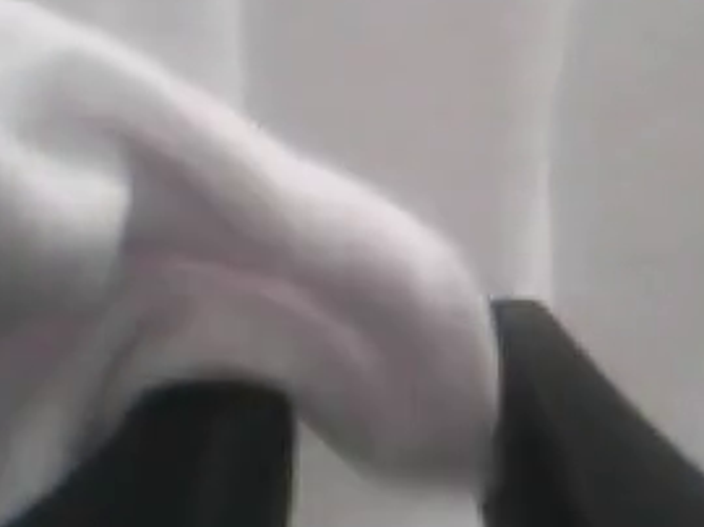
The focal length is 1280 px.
Prompt: Looking at this photo, what's the depth of point (368,32)?
Response: 15.9 centimetres

Prompt: i need the depth for point (655,283)
Response: 20.5 centimetres

Prompt: How much farther off is point (350,84) than point (645,476)?
Response: 7.1 centimetres

Prompt: Please tell me whether point (645,340) or point (43,147) is farther from the camera.
Response: point (645,340)

Prompt: If you stretched a string from point (423,95) straight to point (645,476), how long would it be?
Response: 8.6 centimetres

